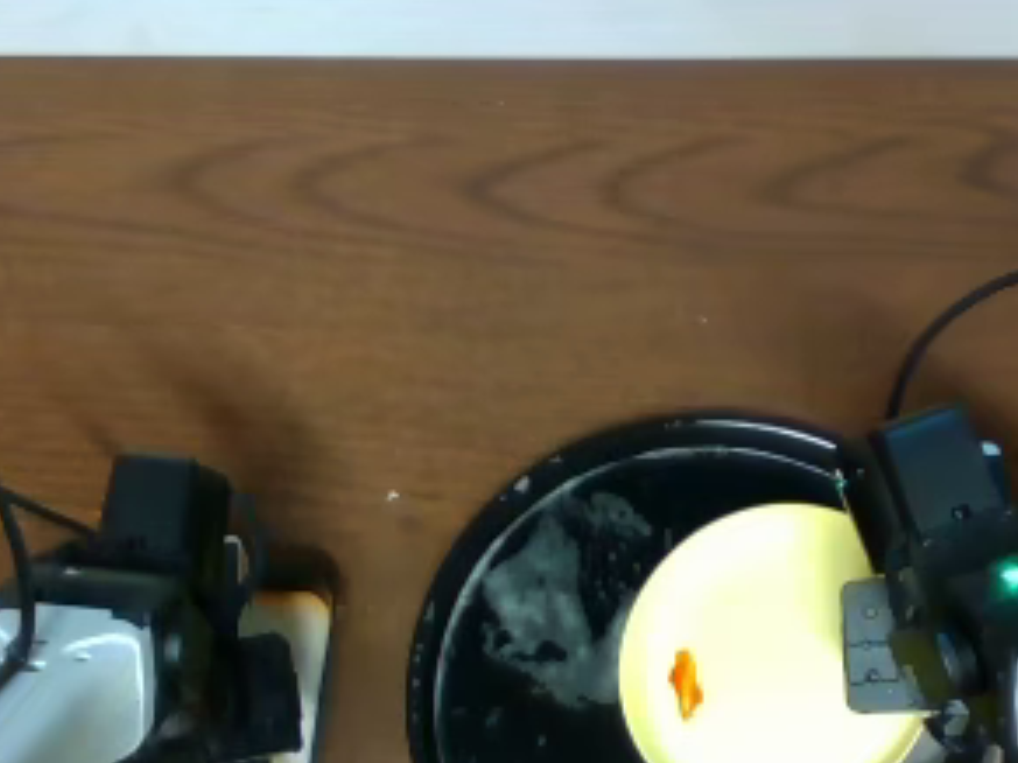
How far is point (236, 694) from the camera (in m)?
0.803
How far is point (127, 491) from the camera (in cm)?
73.1
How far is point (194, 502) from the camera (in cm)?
75.1
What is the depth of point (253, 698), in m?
0.830
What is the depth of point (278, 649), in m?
0.834
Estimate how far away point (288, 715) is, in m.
0.825
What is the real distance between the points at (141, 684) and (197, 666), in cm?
6.4
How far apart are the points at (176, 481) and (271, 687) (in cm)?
14.2
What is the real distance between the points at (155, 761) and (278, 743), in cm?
6.6
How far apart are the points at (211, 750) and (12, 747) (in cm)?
27.5
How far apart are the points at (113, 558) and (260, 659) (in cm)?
13.0
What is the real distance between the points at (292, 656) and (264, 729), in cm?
4.1
